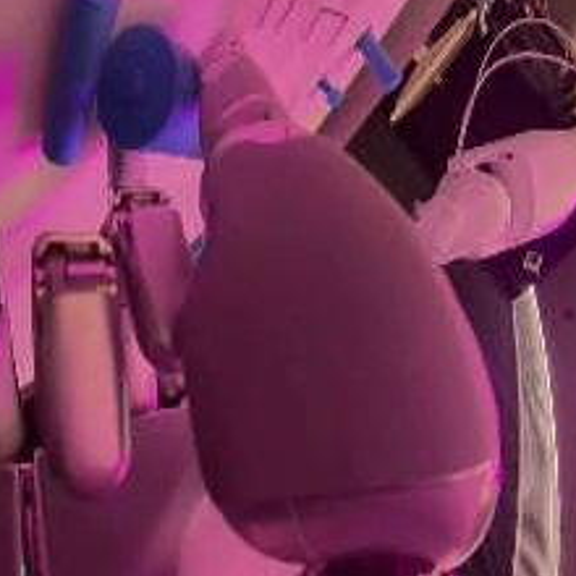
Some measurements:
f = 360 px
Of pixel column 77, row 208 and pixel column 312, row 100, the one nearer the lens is pixel column 77, row 208.
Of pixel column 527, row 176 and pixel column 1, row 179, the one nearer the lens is pixel column 1, row 179.
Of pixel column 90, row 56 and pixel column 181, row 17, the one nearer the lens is pixel column 90, row 56.
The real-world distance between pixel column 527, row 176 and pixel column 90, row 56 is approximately 48 cm.
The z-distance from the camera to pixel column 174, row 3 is 10 cm.
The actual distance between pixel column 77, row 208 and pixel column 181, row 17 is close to 9 cm.
